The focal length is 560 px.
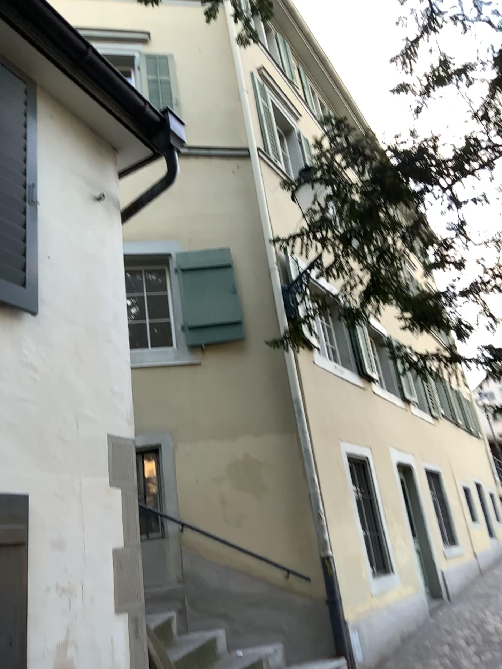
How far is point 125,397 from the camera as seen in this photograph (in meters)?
3.44

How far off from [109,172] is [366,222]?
2080 millimetres

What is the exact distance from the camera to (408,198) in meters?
3.15

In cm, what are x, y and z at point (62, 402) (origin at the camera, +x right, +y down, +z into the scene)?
(-101, 37, 300)

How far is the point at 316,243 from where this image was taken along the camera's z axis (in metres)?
3.02

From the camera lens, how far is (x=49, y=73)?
3.59 meters

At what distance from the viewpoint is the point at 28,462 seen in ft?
8.81

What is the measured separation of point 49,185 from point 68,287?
2.20 feet

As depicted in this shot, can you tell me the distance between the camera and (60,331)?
124 inches

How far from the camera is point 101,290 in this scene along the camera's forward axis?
362cm

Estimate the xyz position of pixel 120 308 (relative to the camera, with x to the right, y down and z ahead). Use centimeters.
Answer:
(-87, -16, 370)

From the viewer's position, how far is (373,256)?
122 inches

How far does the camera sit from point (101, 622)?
9.12ft

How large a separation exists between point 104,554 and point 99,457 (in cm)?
51

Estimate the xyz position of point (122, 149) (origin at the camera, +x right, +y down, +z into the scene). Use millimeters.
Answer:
(-984, -1401, 4266)

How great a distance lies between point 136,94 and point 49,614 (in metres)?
3.35

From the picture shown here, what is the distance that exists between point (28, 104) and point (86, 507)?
2412 mm
